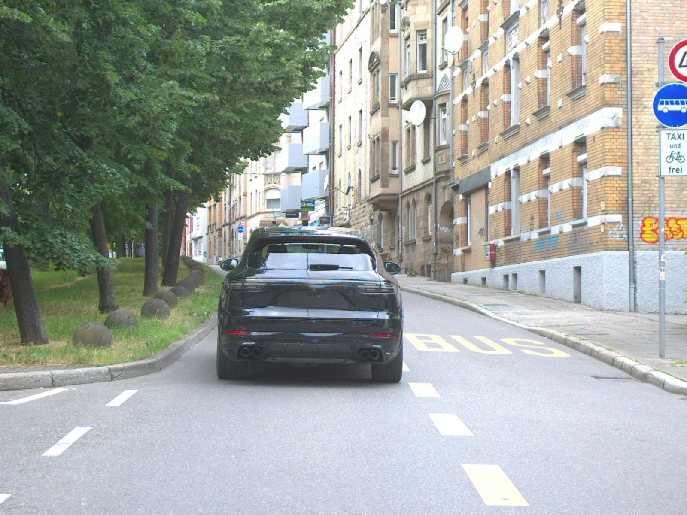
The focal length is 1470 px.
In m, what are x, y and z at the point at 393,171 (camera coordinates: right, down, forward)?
(2.25, -3.87, 66.17)

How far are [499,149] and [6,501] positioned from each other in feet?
130

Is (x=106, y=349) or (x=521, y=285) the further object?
(x=521, y=285)

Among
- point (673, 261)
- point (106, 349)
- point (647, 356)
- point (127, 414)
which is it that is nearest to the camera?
point (127, 414)

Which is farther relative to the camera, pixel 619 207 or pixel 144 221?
pixel 619 207

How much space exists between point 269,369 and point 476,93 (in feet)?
123

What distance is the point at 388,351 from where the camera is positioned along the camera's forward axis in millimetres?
14521

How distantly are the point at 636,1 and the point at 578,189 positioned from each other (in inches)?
216

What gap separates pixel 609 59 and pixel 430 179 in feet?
89.4

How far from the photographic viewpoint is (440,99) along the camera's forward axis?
57249 millimetres

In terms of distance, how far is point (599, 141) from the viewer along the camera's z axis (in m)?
35.5

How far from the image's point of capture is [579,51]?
36771 millimetres

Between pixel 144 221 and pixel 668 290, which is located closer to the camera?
pixel 144 221

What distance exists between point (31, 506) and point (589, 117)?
1147 inches

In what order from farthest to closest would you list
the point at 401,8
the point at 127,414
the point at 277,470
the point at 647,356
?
the point at 401,8 → the point at 647,356 → the point at 127,414 → the point at 277,470

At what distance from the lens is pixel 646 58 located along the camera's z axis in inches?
1313

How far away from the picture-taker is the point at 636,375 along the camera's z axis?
1890 cm

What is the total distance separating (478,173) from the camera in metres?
51.0

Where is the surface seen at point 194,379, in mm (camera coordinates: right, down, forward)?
(-1624, 1314, 16003)

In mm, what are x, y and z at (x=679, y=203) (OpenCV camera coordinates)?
(7586, -1223, 33292)

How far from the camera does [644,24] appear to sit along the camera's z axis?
109 ft

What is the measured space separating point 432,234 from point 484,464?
167 feet

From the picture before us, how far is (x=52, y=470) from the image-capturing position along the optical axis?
954cm
